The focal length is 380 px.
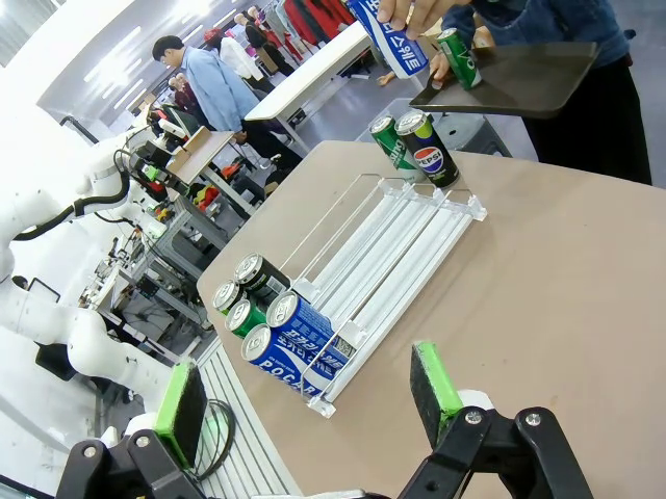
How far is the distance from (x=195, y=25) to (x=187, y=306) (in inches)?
135.28

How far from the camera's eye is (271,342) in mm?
442

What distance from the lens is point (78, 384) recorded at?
3057 millimetres

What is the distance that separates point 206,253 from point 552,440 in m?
3.070

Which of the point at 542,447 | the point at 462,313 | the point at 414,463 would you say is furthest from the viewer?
the point at 462,313

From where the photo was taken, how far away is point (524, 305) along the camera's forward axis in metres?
0.410

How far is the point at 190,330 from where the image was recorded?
2.965 meters

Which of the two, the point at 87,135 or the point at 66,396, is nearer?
the point at 66,396

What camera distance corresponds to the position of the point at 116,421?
9.264 feet

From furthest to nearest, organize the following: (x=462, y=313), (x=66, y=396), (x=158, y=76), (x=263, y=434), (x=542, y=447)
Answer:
(x=158, y=76)
(x=66, y=396)
(x=263, y=434)
(x=462, y=313)
(x=542, y=447)

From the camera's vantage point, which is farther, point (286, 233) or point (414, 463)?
point (286, 233)

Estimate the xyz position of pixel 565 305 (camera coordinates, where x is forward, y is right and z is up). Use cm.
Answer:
(37.4, 26.6, -5.3)

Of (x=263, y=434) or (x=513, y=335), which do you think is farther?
(x=263, y=434)

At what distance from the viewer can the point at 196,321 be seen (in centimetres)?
280.1

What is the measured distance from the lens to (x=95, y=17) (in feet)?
9.781

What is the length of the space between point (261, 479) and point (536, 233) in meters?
0.671

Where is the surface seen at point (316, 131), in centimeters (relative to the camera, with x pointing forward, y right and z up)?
(375.4, -17.0, 131.2)

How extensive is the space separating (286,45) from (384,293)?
420.2 centimetres

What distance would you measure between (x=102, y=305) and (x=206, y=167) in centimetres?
126.7

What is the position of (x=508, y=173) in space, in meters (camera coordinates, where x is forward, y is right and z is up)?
(0.556, 0.283, 0.138)

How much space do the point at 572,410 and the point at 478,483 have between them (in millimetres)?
121

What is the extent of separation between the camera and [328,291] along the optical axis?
651 millimetres

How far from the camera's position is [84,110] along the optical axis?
3595 millimetres
